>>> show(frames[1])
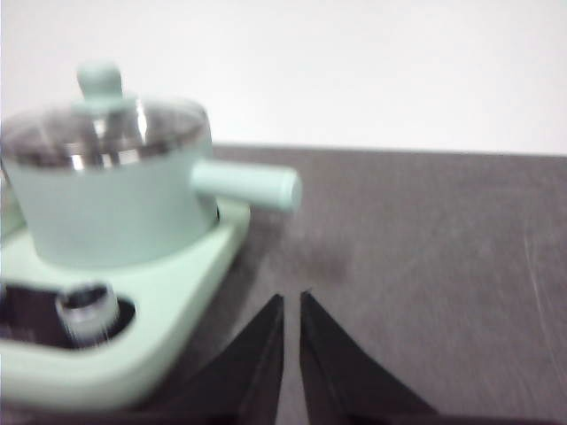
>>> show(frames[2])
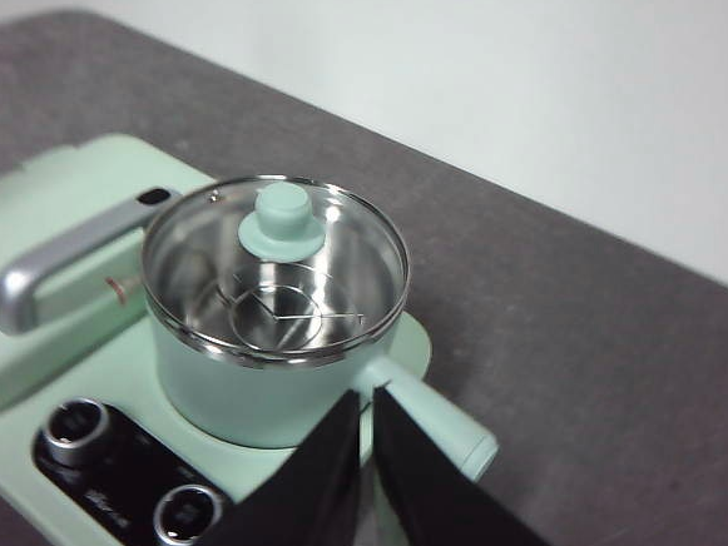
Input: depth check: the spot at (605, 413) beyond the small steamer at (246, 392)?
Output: Yes
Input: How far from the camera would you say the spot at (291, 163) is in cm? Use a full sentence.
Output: The spot at (291, 163) appears at a camera distance of 67.2 centimetres.
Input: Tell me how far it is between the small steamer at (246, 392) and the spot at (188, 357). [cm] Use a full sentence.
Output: The segment joining the small steamer at (246, 392) and the spot at (188, 357) has a length of 3.5 centimetres.
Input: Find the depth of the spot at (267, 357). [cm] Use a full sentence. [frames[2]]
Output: The estimated depth of the spot at (267, 357) from the camera is 28.1 centimetres.
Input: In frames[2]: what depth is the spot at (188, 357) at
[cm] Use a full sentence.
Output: The camera sees the spot at (188, 357) at a depth of 29.7 centimetres.
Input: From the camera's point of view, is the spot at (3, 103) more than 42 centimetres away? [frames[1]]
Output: Yes
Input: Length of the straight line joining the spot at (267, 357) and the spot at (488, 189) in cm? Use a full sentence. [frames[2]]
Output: Taking depth into account, the spot at (267, 357) and the spot at (488, 189) are 47.9 centimetres apart.
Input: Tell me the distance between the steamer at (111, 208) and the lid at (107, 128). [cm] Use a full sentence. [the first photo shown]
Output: The estimated distance from the lid at (107, 128) to the steamer at (111, 208) is 6.7 centimetres.
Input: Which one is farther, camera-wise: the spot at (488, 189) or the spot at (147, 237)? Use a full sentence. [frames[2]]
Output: Comparing how far the spot at (488, 189) and the spot at (147, 237) are from the camera, the farther is the spot at (488, 189).
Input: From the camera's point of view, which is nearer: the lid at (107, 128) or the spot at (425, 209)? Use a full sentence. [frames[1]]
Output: Of the spot at (425, 209) and the lid at (107, 128), the one nearer the lens is the lid at (107, 128).
